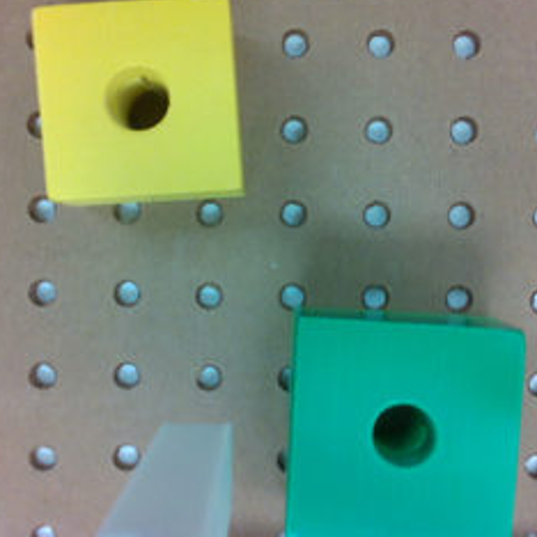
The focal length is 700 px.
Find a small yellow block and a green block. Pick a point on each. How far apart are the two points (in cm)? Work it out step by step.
Small yellow block: pixel (138, 74), depth ≈ 18.7 cm
Green block: pixel (405, 425), depth ≈ 20.6 cm
Offset in the image plane ≈ 12.2 cm
Depth offset = 20.6 − 18.7 = 1.9 cm
Straight-line distance = √(offset in the image plane² + depth offset²) = √(12.2² + 1.9²) = 12.3 cm
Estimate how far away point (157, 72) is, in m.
0.181
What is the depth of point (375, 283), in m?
0.214
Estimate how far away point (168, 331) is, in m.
0.215
